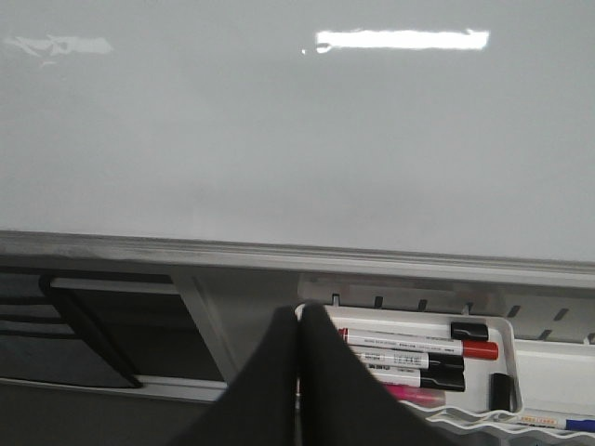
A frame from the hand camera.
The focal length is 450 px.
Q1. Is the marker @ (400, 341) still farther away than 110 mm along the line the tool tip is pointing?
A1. Yes

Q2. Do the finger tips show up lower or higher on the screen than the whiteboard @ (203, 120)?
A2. Lower

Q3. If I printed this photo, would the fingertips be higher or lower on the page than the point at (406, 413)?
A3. Higher

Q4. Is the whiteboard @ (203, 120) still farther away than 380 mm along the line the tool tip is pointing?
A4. No

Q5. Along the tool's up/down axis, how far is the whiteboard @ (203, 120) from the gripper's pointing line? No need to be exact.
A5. Up by 24 mm

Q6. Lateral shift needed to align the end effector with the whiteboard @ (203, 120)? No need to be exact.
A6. Left by 61 mm

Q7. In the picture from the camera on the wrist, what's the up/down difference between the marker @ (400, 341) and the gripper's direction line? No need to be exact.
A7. Down by 188 mm

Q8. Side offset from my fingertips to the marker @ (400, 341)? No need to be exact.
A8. Right by 94 mm

